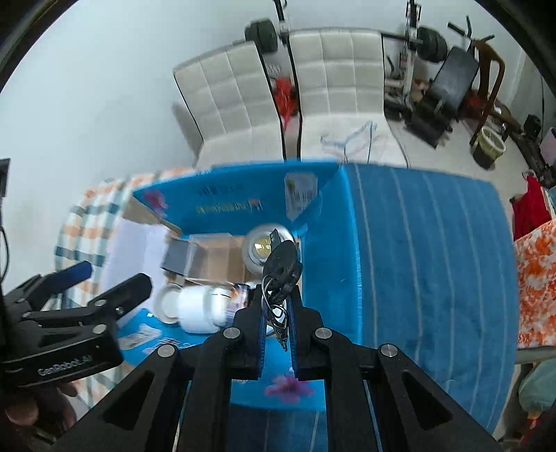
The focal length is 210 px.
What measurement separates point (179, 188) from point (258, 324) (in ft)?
0.796

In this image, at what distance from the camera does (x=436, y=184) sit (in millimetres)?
295

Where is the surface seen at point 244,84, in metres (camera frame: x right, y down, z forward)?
(-0.133, -0.646, 0.737)

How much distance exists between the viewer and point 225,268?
1.021 ft

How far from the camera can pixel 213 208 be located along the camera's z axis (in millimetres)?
286

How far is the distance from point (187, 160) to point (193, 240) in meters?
0.960

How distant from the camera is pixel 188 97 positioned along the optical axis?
2.507 feet

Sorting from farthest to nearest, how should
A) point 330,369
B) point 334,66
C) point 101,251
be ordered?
1. point 334,66
2. point 101,251
3. point 330,369

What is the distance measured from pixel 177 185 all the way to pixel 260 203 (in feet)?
0.387

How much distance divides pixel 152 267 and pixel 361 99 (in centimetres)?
99.4

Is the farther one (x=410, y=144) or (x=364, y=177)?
(x=410, y=144)

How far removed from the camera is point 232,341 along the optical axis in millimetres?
71

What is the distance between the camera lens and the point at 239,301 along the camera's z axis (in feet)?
0.845

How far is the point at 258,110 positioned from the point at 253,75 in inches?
6.82

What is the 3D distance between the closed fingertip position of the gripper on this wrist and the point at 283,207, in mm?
157

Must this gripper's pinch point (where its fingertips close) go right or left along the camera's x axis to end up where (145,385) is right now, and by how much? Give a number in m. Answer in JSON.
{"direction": "left", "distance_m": 0.047}

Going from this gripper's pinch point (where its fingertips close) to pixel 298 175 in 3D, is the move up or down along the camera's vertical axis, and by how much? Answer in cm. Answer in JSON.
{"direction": "up", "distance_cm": 10.3}

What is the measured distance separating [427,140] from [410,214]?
56.93 inches

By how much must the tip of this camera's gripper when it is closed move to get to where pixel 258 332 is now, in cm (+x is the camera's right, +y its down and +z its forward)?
(-0.8, 0.3, -4.8)

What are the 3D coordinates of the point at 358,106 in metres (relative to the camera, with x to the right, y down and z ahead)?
(0.378, -0.590, 0.793)

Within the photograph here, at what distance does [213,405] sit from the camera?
45mm

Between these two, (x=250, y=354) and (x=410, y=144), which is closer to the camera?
(x=250, y=354)

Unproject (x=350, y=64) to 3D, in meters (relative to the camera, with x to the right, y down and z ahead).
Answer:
(0.310, -0.705, 0.628)

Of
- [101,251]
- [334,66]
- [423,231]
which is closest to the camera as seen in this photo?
[423,231]

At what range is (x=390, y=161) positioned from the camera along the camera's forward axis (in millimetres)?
683

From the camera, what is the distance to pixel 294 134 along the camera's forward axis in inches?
37.45

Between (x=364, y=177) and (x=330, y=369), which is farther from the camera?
(x=364, y=177)
